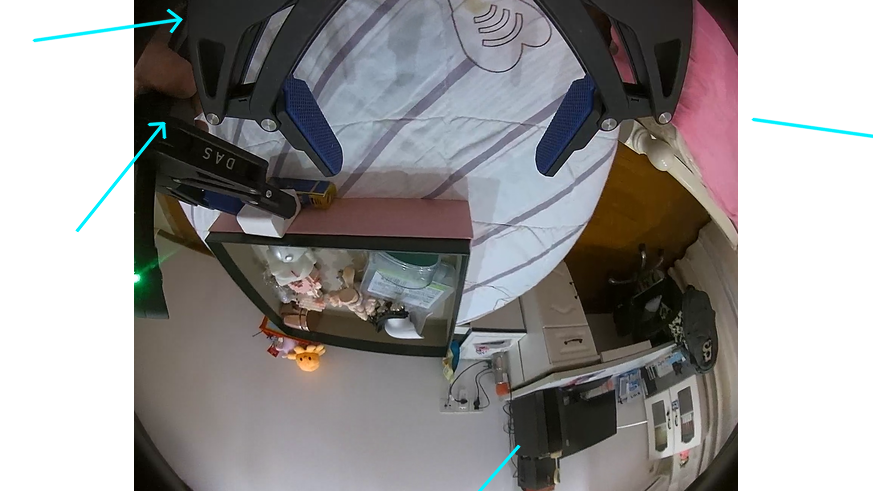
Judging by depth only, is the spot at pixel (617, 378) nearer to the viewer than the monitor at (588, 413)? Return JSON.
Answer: {"value": false}
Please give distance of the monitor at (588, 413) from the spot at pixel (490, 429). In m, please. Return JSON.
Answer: {"value_m": 0.636}
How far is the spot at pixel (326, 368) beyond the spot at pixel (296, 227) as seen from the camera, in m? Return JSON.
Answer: {"value_m": 0.945}
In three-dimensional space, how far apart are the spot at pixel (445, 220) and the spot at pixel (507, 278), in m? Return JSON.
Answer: {"value_m": 0.135}
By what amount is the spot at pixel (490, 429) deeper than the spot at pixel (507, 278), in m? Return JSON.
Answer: {"value_m": 0.741}
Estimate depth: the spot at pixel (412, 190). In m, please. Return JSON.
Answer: {"value_m": 0.191}
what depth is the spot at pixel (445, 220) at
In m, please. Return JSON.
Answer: {"value_m": 0.179}
